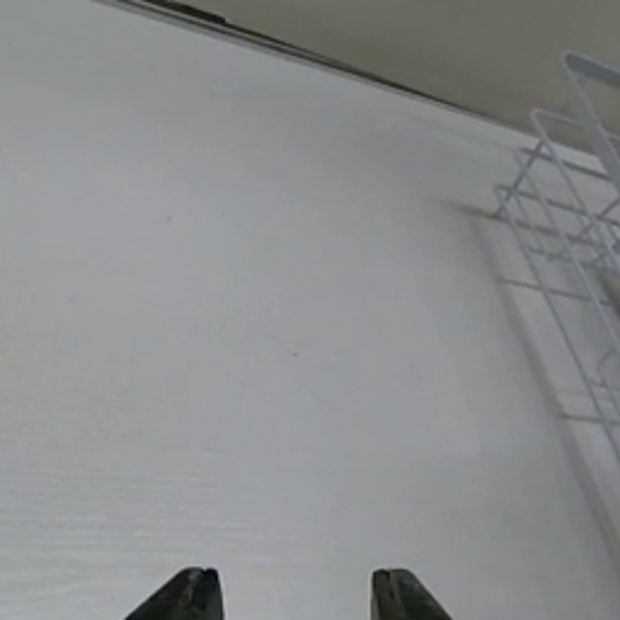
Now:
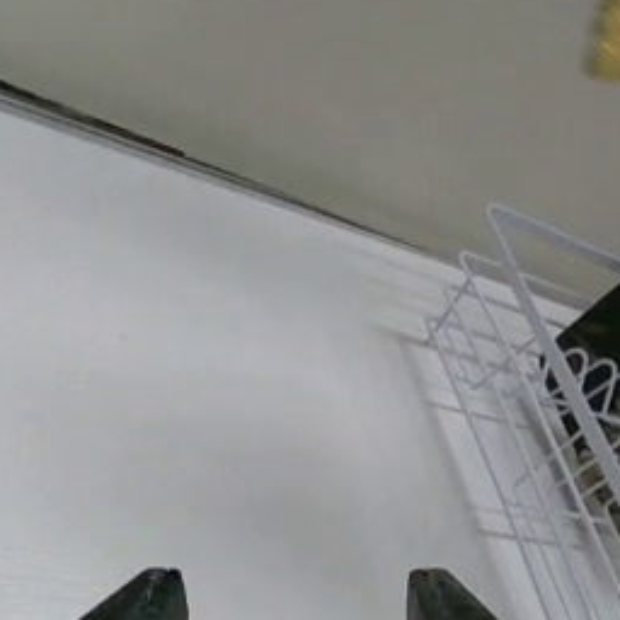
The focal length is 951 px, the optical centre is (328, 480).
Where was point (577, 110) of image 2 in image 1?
out of view
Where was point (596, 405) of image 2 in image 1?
out of view
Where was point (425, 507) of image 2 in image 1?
[502, 392]
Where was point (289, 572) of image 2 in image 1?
[359, 468]
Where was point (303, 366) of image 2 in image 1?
[365, 247]
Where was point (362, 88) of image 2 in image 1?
out of view
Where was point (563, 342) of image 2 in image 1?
out of view
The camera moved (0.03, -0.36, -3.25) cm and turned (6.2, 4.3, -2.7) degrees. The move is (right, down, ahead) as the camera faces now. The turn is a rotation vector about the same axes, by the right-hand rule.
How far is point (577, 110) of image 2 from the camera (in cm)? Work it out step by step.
Match in image 1: out of view, so can't triangulate
Depth ≈ 77.8 cm
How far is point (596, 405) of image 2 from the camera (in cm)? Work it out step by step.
Match in image 1: out of view, so can't triangulate
Depth ≈ 69.4 cm
